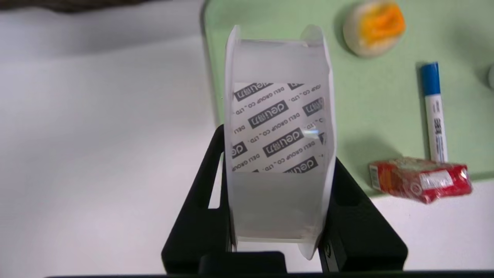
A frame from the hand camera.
(1) Estimate how far from the lens the tape roll at x=279, y=127 is. Roughly is fine.
Solution: 3 inches.
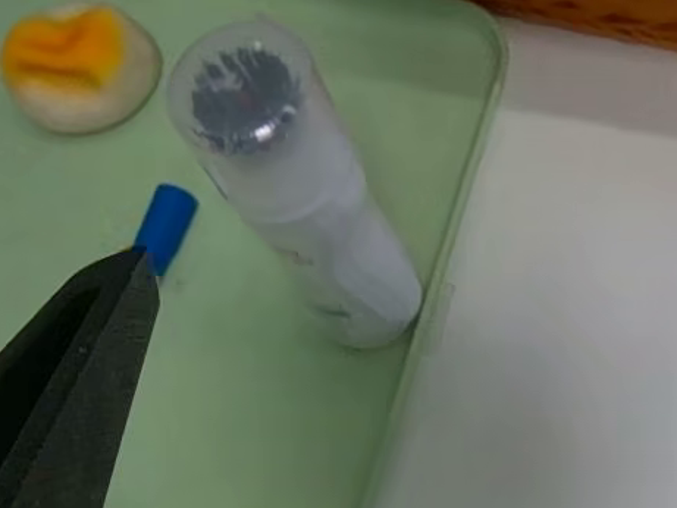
(2) Estimate how far from the lens the upright white bottle at x=297, y=179 is. Roughly is fine.
Solution: 10 inches.
